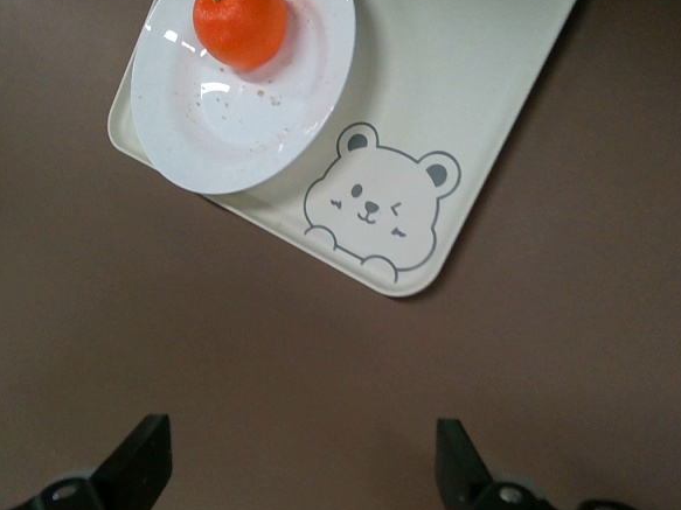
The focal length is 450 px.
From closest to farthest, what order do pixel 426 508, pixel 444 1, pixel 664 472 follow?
pixel 664 472 → pixel 426 508 → pixel 444 1

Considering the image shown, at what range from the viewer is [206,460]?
38.5cm

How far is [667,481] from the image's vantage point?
25.8 cm

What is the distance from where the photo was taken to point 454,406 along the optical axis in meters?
0.310

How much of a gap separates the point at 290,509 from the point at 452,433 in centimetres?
27.3

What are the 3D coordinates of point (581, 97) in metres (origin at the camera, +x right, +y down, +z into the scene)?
(0.158, -0.103, 0.298)

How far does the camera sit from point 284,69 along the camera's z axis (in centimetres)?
38.7

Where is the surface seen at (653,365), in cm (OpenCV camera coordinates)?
(18.7, 6.6, 26.7)

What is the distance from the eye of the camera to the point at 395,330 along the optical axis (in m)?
0.333

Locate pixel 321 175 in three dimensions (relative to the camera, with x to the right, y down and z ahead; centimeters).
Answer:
(-1.5, -6.4, 36.7)

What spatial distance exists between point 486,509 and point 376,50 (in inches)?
13.40

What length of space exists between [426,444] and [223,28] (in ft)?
1.132

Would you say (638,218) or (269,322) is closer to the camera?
(638,218)

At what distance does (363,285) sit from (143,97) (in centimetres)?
28.5

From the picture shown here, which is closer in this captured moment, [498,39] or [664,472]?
[664,472]

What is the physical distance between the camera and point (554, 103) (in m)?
0.304

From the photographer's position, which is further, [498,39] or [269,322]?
[269,322]

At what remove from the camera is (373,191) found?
0.348m

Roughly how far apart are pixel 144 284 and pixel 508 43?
1.231 feet

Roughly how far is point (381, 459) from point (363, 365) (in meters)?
0.068

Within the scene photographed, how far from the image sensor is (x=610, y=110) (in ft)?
0.951

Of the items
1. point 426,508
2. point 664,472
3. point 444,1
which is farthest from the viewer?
point 444,1

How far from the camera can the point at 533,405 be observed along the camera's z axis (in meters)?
0.291
